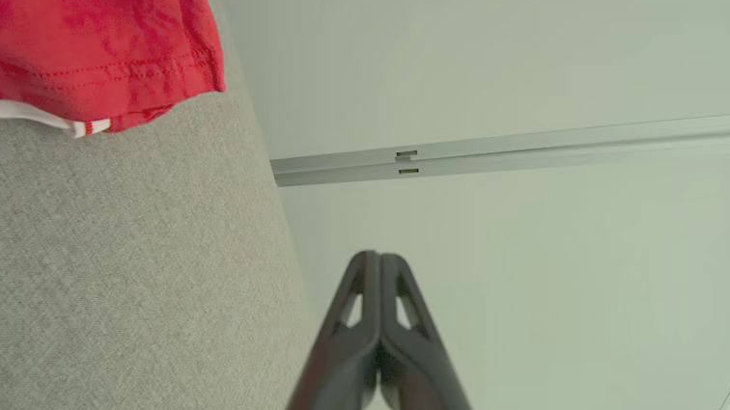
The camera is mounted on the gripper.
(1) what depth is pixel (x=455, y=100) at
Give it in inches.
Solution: 27.7 inches
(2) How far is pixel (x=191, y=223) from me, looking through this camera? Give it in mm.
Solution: 277 millimetres
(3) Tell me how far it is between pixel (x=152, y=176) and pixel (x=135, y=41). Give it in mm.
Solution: 89 millimetres
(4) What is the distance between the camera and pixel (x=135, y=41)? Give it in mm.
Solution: 173 millimetres
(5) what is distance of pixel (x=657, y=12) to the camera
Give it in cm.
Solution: 61.8 centimetres
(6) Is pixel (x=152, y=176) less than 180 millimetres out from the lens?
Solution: no
